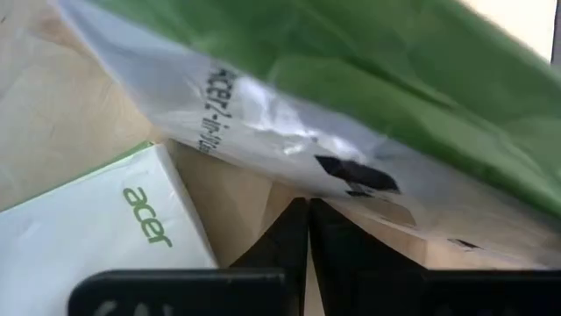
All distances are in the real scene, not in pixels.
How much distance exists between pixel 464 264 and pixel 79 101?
16.8 cm

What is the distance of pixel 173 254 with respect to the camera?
8.6cm

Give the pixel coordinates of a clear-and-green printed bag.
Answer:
[306, 114]

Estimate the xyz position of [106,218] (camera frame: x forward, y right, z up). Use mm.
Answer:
(82, -51, -17)

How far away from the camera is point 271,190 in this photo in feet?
0.35

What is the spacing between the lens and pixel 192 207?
0.09 m

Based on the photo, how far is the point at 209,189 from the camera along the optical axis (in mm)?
99

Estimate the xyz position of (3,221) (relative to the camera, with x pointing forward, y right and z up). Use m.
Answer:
(0.076, -0.075, -0.016)

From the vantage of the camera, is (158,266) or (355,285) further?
(158,266)

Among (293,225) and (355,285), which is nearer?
(355,285)

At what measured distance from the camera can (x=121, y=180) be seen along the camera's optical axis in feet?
0.27

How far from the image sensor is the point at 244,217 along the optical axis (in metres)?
0.10

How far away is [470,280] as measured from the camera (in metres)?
0.03

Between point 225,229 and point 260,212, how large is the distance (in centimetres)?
1.4

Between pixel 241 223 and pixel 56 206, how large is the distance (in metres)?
0.06

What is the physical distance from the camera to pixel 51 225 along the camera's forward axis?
7.8 centimetres

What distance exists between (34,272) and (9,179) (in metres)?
0.03
